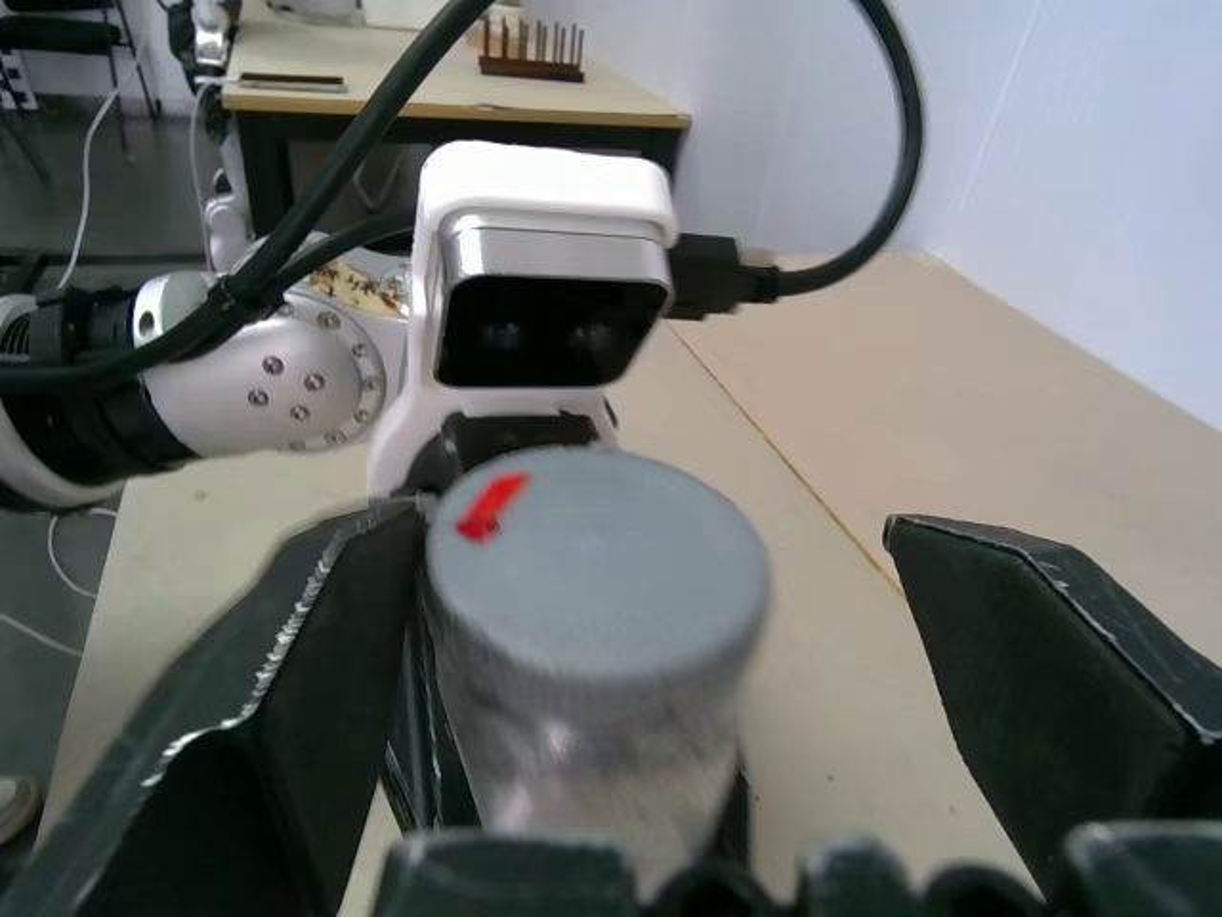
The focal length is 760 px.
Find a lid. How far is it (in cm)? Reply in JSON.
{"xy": [596, 554], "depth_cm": 9.6}
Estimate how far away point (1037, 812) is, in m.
0.072
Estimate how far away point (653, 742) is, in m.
0.086
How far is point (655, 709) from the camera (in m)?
0.084
